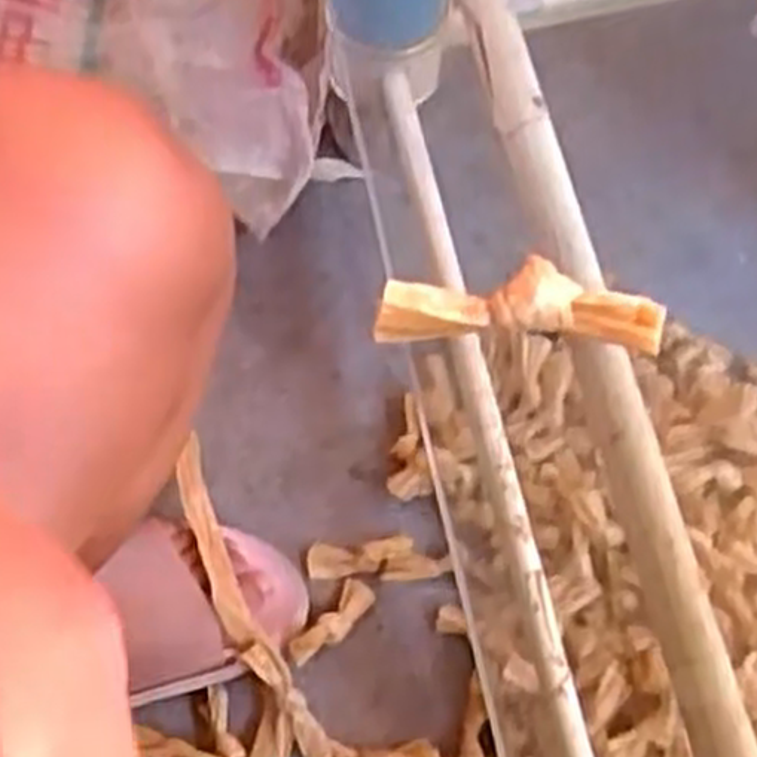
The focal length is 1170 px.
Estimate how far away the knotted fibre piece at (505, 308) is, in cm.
31.7
